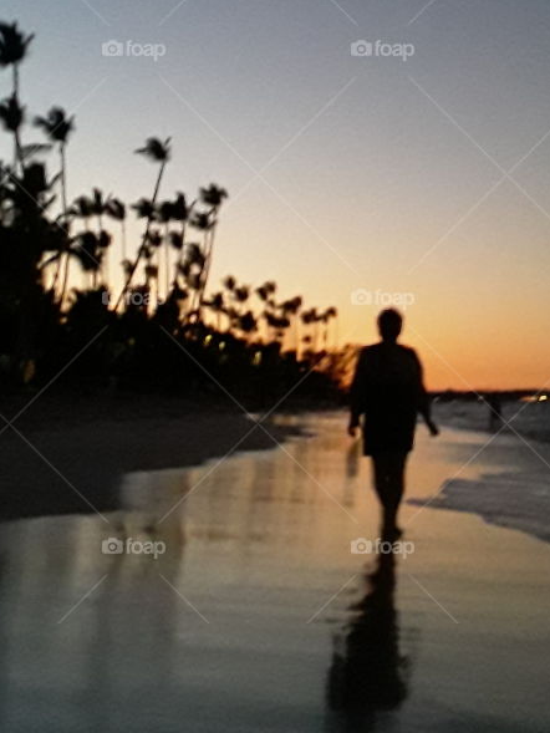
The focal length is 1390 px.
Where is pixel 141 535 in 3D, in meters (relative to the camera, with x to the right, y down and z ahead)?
(-1.00, 1.27, 10.79)

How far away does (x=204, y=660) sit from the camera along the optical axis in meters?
6.16

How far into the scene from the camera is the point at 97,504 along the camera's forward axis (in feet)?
43.8

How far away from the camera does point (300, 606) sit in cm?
764

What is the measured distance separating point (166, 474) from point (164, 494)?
3372 millimetres

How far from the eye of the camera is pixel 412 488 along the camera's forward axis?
16.8 m

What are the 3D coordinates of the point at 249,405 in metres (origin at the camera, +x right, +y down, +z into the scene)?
(-1.41, 2.14, 79.47)

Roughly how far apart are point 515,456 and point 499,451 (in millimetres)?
1750

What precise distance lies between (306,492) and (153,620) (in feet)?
29.0

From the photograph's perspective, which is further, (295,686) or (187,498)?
(187,498)

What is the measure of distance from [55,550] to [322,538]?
2220 mm

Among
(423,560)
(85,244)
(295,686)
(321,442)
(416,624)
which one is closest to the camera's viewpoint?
(295,686)

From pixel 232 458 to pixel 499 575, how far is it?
46.0 feet

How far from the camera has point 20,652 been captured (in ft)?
20.3

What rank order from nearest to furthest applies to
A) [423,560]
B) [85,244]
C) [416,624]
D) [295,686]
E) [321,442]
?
1. [295,686]
2. [416,624]
3. [423,560]
4. [321,442]
5. [85,244]

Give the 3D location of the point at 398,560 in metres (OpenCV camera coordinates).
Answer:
(0.83, 1.29, 9.47)

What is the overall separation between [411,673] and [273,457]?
1820 centimetres

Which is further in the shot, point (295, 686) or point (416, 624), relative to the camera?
point (416, 624)

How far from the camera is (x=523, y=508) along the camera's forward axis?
586 inches

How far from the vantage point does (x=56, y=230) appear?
43088 mm

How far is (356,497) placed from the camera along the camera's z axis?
15154 millimetres

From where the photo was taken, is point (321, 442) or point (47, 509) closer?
point (47, 509)

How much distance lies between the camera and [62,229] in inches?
1744
